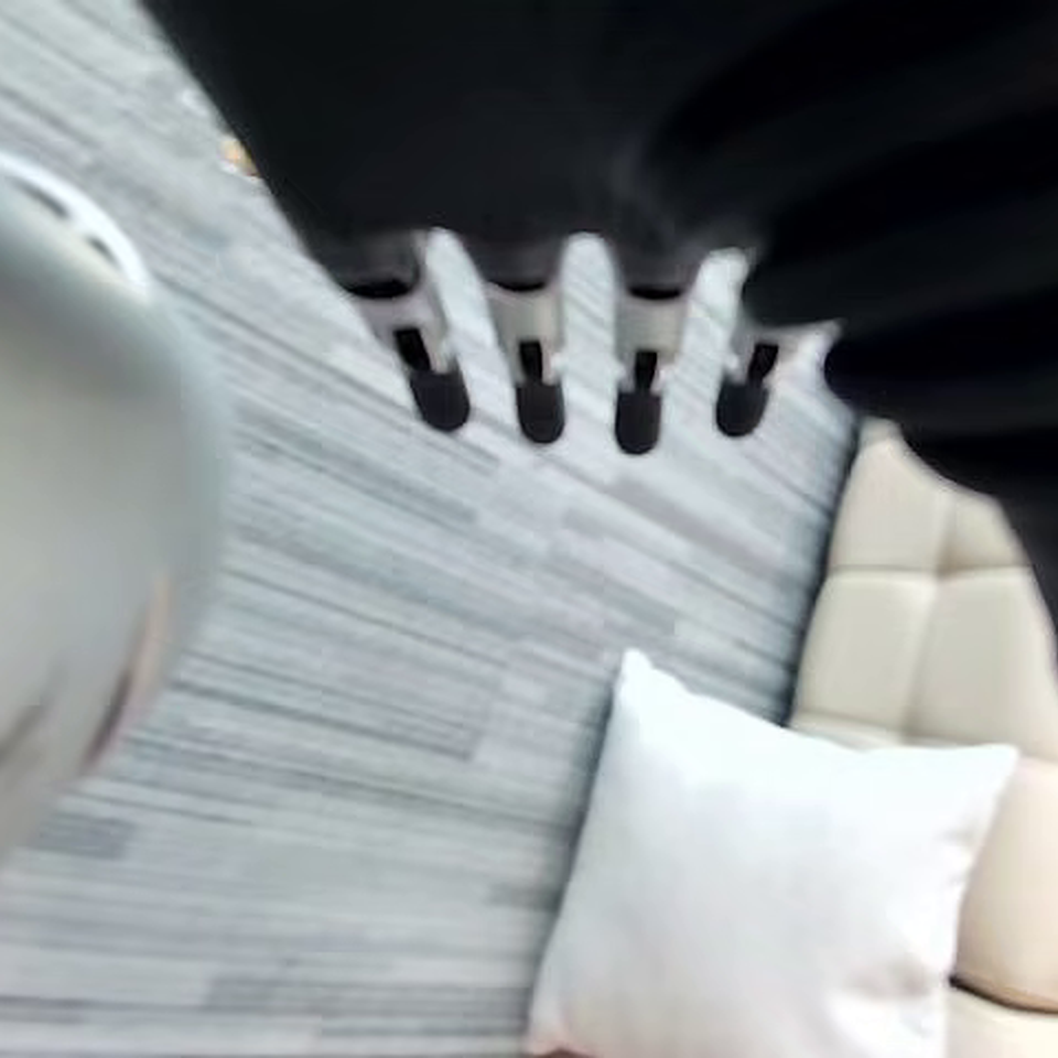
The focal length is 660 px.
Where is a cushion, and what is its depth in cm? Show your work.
Location: (763, 893)
Endpoints: (578, 851), (954, 947)
Size in pixels = √((954 - 578)² + (947 - 851)²) = 388 px
Real size ≈ 33.0 cm
Depth = focal length · real size / size in pixels = 660 · 33.0 / 388 = 56.1 cm
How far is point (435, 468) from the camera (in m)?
0.609
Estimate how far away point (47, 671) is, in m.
0.154
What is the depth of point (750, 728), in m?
0.649
